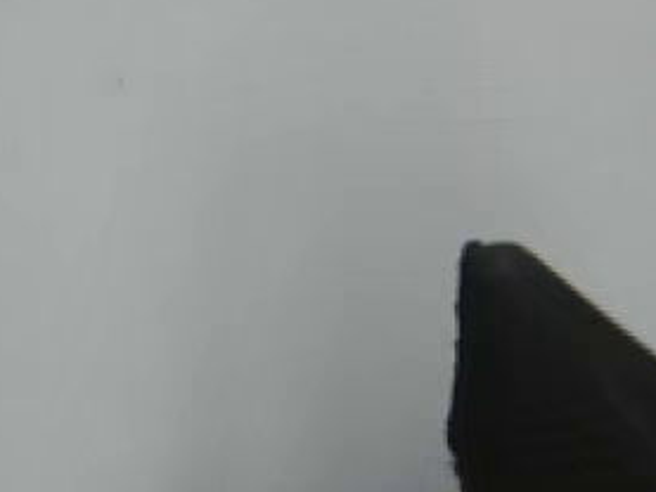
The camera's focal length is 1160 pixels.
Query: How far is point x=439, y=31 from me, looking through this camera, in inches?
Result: ~17.3 inches
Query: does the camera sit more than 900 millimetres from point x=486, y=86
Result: nope
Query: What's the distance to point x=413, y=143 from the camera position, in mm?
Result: ~414 millimetres
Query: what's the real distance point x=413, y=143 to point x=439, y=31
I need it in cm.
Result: ~5.3 centimetres
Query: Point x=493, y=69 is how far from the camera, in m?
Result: ~0.433 metres
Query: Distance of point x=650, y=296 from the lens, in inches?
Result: ~15.4 inches
